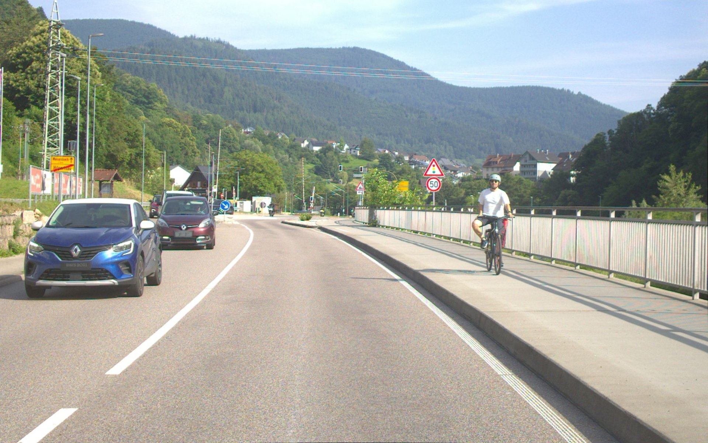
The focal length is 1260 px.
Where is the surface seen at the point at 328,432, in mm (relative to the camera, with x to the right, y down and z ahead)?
(-156, 1402, 8309)

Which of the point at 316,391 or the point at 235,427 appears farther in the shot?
the point at 316,391

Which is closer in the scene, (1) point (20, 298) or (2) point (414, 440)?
(2) point (414, 440)

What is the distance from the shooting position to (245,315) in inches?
652

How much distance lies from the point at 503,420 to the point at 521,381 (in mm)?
1947

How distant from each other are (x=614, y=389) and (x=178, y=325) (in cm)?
748

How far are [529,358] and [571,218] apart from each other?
14.0m

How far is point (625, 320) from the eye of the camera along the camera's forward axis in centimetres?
1407

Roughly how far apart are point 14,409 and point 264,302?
9581 millimetres

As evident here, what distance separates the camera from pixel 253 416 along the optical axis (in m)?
8.93

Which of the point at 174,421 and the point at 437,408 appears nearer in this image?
the point at 174,421

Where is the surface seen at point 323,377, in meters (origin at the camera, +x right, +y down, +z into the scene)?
(-0.24, 1.38, 11.00)

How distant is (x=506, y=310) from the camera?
50.5 feet

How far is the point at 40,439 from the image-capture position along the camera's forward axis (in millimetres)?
8012

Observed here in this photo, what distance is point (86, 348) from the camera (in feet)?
42.5

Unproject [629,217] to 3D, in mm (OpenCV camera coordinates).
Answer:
(4593, 12, 20863)

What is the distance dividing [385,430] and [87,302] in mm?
10991

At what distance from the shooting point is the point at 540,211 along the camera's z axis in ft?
93.8

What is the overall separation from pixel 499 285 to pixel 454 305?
136 centimetres

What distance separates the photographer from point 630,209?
20.7 metres

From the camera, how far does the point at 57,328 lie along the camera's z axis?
14946 millimetres

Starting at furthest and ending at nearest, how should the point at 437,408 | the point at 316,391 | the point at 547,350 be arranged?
the point at 547,350 > the point at 316,391 > the point at 437,408

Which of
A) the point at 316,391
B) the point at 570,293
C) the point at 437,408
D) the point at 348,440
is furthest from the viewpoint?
the point at 570,293
